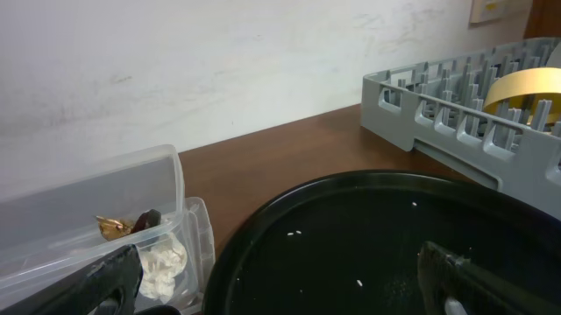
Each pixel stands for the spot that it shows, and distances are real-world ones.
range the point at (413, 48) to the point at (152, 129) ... 66.2cm.
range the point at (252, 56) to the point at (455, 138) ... 40.1cm.
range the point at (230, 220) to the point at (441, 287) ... 33.9cm.
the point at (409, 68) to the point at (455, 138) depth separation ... 21.2cm.
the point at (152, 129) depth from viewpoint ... 56.7cm.
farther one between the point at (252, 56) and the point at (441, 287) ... The point at (252, 56).
